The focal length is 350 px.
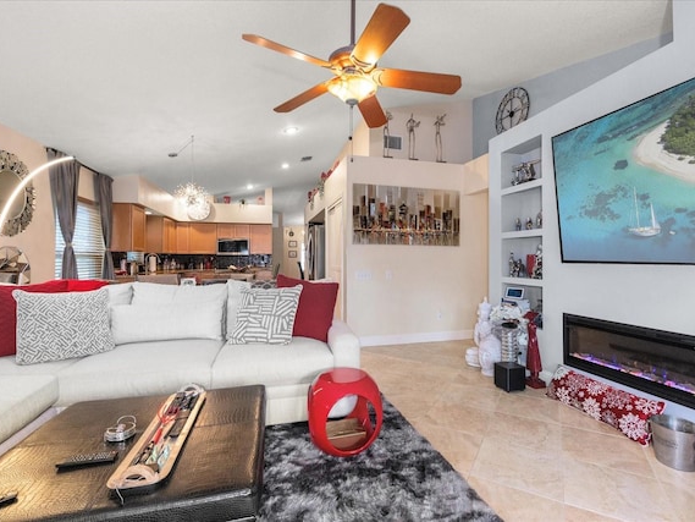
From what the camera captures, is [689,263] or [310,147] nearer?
[689,263]

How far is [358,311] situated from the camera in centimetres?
462

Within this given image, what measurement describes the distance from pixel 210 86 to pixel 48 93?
1.33 m

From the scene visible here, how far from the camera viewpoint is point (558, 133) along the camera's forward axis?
292 cm

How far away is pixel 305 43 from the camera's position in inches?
124

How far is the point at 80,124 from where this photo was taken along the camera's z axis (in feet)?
12.5

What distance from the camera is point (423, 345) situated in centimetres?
461

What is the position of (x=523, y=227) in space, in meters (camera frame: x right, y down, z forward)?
(1.88, -0.35, 3.65)

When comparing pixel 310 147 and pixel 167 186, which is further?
pixel 167 186

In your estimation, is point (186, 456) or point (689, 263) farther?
point (689, 263)

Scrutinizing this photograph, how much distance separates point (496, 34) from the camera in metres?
3.20

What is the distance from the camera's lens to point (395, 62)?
3.72m

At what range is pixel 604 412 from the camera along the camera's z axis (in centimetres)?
237

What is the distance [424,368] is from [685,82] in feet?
9.77

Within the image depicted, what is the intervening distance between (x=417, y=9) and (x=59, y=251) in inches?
202

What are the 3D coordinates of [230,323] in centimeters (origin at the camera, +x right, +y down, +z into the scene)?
(-91, 49, 278)

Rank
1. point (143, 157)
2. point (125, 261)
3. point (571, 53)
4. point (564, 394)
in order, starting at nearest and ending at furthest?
1. point (564, 394)
2. point (571, 53)
3. point (143, 157)
4. point (125, 261)

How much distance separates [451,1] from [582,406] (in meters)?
3.26

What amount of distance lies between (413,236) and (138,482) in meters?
4.13

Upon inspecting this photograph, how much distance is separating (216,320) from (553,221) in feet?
9.76

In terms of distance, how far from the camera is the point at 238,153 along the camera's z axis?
18.6 ft

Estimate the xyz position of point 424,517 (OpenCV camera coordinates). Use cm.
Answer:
(34, 111, 151)

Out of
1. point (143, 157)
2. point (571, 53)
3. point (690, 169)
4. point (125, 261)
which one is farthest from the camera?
point (125, 261)
